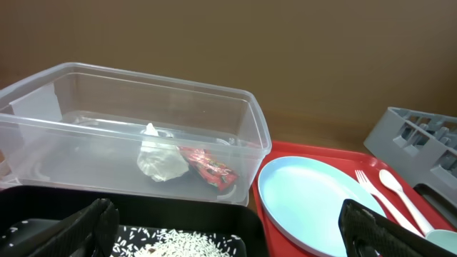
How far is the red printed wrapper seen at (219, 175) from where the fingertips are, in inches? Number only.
7.4

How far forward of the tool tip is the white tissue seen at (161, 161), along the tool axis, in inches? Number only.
6.0

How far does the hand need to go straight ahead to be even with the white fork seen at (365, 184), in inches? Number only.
9.9

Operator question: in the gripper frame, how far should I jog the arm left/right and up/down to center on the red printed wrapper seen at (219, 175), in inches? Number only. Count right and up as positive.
(-0.5, -4.0)

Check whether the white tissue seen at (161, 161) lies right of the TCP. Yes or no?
no

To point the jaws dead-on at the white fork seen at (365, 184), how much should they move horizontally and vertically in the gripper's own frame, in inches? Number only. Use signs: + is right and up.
(9.5, -7.7)

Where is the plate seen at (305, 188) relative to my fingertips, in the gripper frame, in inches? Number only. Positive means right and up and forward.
(4.8, -7.0, 8.8)

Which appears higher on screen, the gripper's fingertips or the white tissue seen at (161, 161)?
the white tissue seen at (161, 161)

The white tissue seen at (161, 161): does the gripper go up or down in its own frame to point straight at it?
down

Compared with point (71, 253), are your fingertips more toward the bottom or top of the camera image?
top

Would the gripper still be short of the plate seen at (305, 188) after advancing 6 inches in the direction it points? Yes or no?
yes

